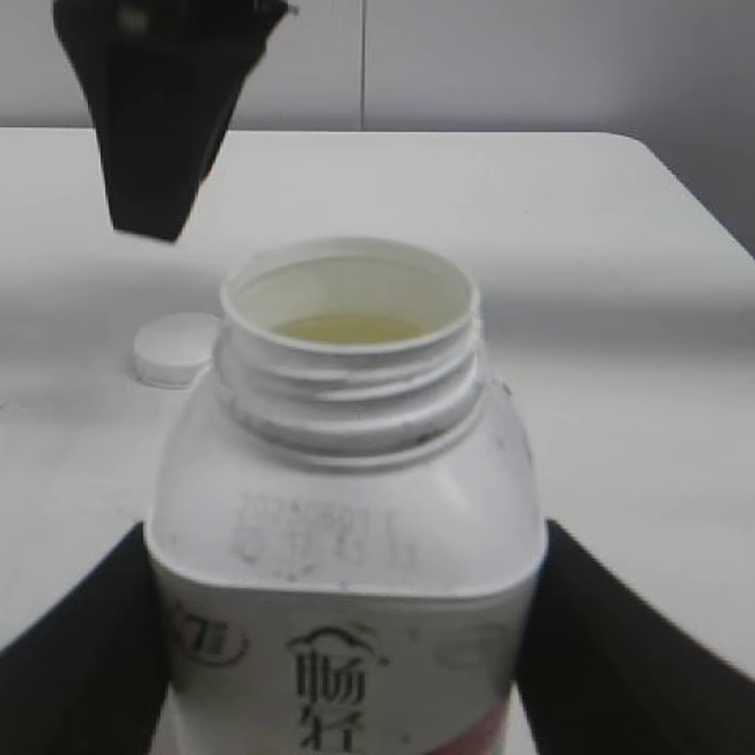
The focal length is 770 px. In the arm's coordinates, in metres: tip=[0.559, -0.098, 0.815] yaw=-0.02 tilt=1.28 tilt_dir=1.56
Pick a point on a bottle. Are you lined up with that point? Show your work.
Bottle: at (346, 535)
Spot straight below the gripper: (344, 580)
Gap right in the image ≈ 0.001 m
Gap up in the image ≈ -0.011 m (measured in the arm's xy plane; from this camera angle, the point appears above the landing spot)
Image right, in the arm's axes = (cos(yaw), sin(yaw)) = (cos(-0.02), sin(-0.02)) = (1.000, -0.020)
Image up, in the arm's axes = (-sin(yaw), cos(yaw)) = (0.020, 1.000)
Move = gap right × image right + gap up × image up = 0.001 × (1.000, -0.020) + (-0.011) × (0.020, 1.000) = (0.001, -0.011) m
New position = tip + move = (0.559, -0.098) + (0.001, -0.011) = (0.560, -0.109) m
Length of the move = √(0.001² + (-0.011)²) = 0.011 m
Lined up (within 0.02 m)? 0.011 < 0.02, so yes
